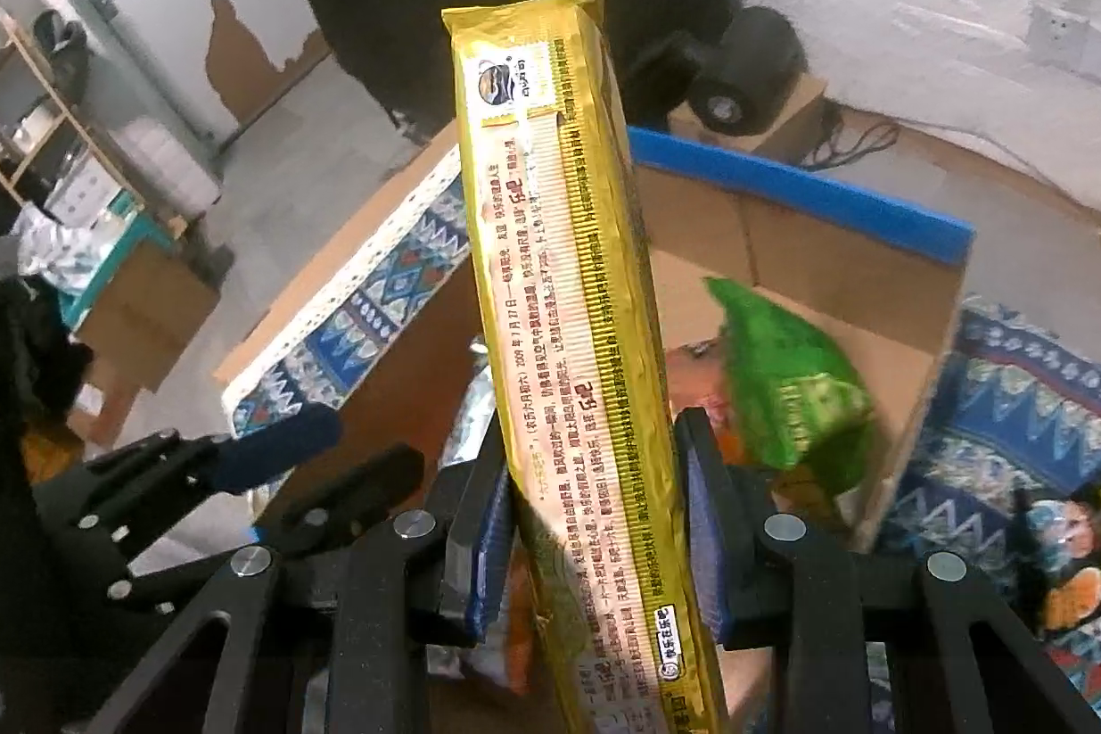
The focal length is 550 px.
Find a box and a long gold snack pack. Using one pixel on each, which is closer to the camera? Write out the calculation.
Box: pixel (873, 269), depth ~ 25.0 cm
Long gold snack pack: pixel (556, 229), depth ~ 9.6 cm
Depths: 9.6 < 25.0
Closer to the camera: long gold snack pack
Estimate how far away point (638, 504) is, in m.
0.090
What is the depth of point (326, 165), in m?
1.456
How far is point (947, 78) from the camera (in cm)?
67.8
